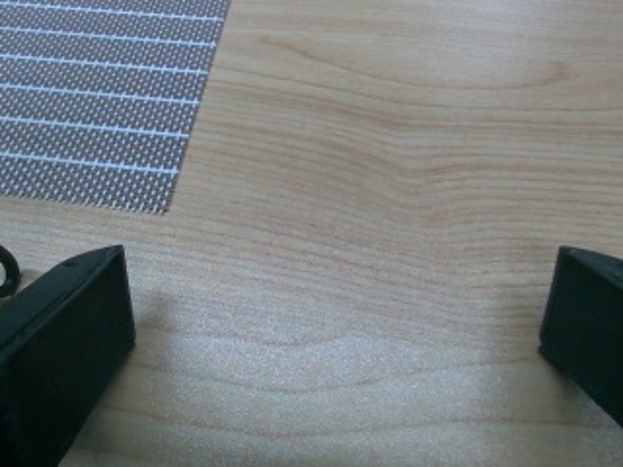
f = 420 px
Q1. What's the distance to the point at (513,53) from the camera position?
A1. About 14.0 cm.

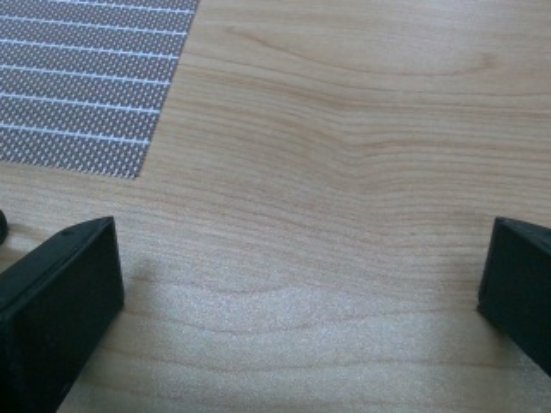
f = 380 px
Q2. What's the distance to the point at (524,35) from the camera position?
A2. About 14.3 cm.

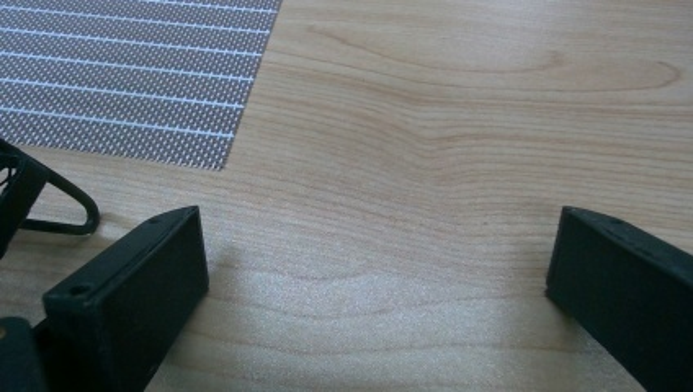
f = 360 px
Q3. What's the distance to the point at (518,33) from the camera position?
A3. About 14.1 cm.

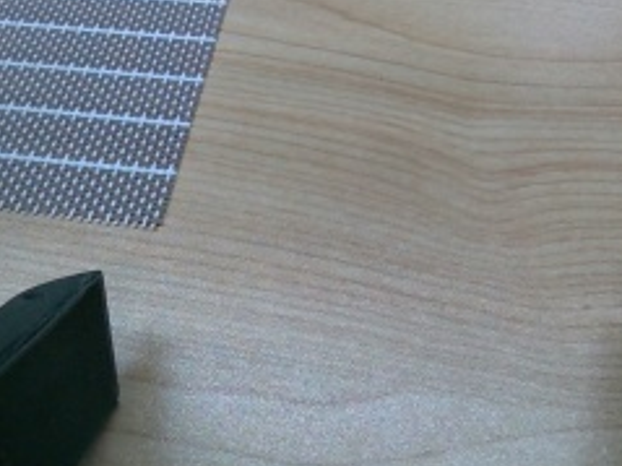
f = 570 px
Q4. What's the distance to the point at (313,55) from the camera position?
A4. About 13.3 cm.

